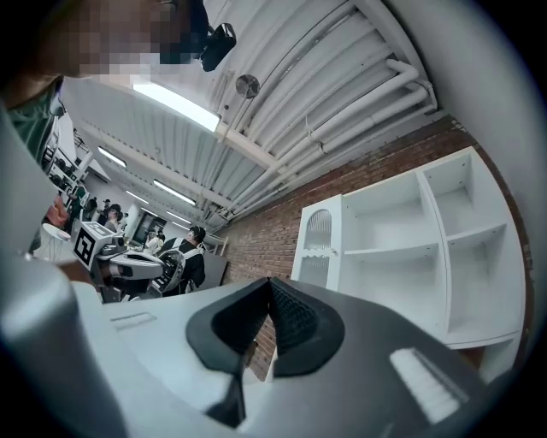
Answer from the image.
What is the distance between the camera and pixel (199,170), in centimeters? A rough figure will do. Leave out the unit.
238

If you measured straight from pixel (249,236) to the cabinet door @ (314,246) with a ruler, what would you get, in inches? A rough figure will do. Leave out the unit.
67

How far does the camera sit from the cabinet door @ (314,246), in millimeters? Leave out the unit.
686

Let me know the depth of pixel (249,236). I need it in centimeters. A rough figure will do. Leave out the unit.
225

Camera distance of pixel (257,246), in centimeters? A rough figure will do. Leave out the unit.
184

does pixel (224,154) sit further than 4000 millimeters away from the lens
No

